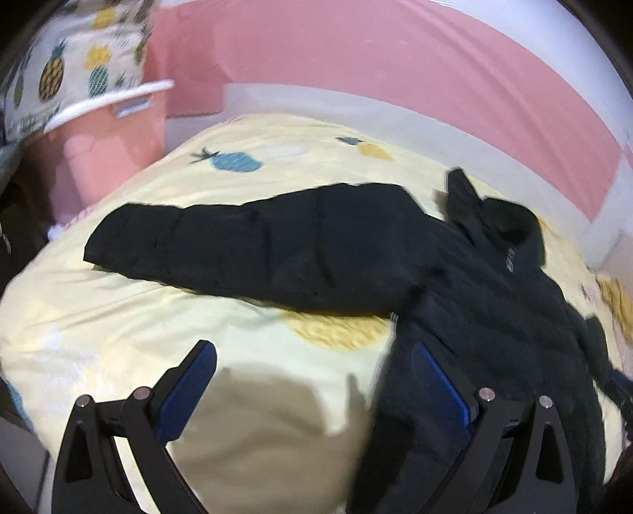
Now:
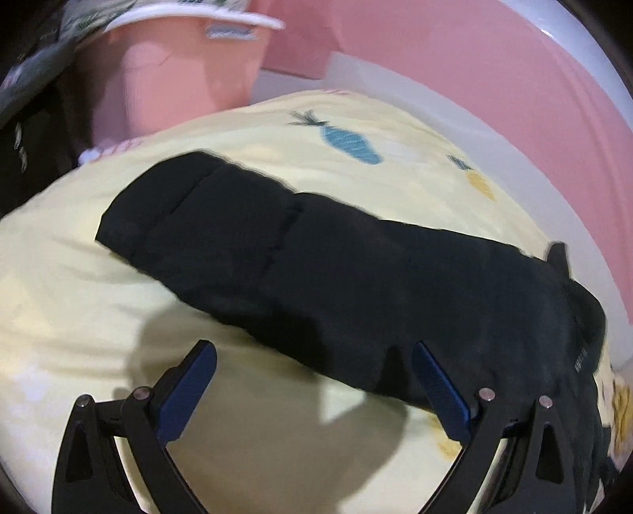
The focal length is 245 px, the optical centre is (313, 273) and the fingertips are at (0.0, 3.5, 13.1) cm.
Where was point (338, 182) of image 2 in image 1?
[224, 192]
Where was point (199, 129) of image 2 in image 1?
[128, 188]
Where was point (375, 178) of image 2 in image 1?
[255, 180]
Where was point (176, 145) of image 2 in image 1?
[115, 203]
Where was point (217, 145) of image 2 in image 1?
[140, 195]
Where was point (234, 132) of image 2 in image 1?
[150, 183]
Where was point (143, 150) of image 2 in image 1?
[95, 213]
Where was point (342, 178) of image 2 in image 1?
[227, 189]
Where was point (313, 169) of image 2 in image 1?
[204, 190]
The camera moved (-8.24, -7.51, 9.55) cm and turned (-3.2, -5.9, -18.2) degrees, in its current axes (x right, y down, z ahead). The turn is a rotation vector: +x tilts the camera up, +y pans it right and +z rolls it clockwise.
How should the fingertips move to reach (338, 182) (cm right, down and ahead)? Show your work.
Same point in image 1: (224, 192)
Lens distortion: too large to triangulate
Estimated depth ≈ 23.4 cm
Right of the camera ≈ 2.6 cm
Down from the camera ≈ -9.1 cm
From the fingertips = (right, down, depth) − fingertips = (2.6, -9.1, 23.4) − (0.0, 3.5, 13.1) = (2.6, -12.6, 10.3) cm
Is that point where the fingertips would close? no
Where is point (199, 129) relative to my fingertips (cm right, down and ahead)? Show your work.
Same point in image 1: (128, 188)
Lens distortion: too large to triangulate
Estimated depth ≈ 22.3 cm
Right of the camera ≈ -13.0 cm
Down from the camera ≈ -16.5 cm
From the fingertips = (right, down, depth) − fingertips = (-13.0, -16.5, 22.3) − (0.0, 3.5, 13.1) = (-13.0, -20.0, 9.2) cm
Is that point where the fingertips would close? no
